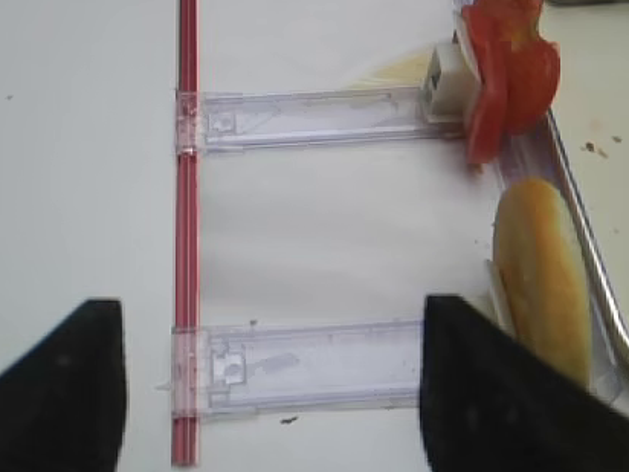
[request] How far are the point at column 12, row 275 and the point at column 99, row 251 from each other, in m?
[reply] around 0.042 m
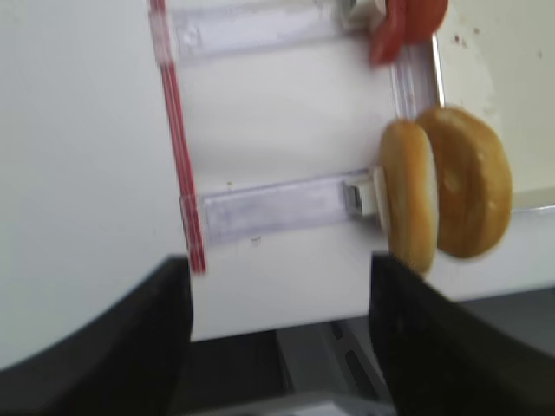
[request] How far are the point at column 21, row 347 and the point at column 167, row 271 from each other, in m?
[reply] around 0.282 m
